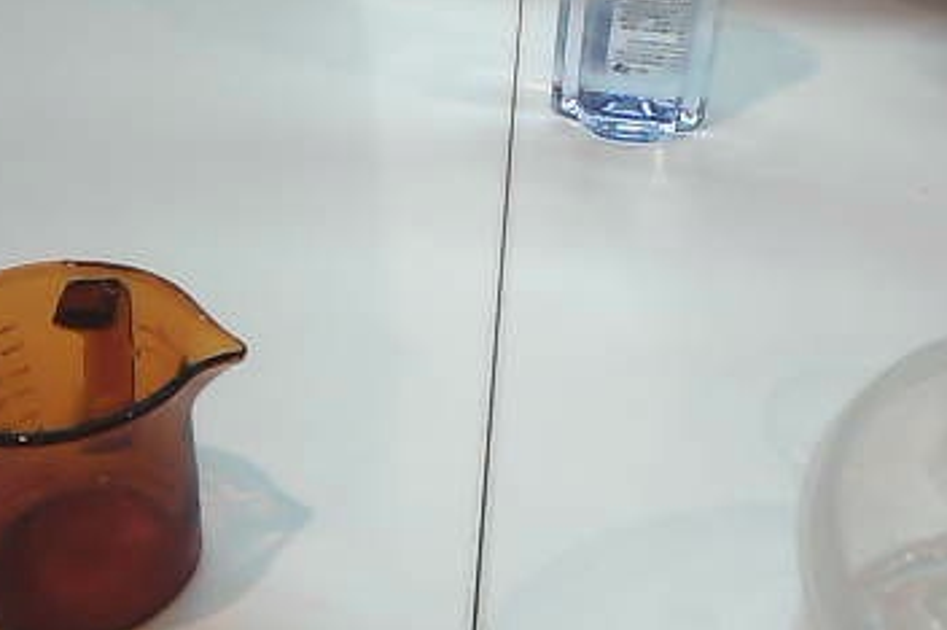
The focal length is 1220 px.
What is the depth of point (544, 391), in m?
0.34
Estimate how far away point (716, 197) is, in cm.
43.7
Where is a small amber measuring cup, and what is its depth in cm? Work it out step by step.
Position in the image: (49, 383)
Opposite edges: (7, 271), (169, 599)
Span in the image = sqrt((169 - 7)**2 + (599 - 271)**2) = 366 px
Actual span ~ 7.8 cm
Distance from the camera = focal length * actual span / span in the image = 1220 * 7.8 / 366 = 26.0 cm
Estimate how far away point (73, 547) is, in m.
0.24
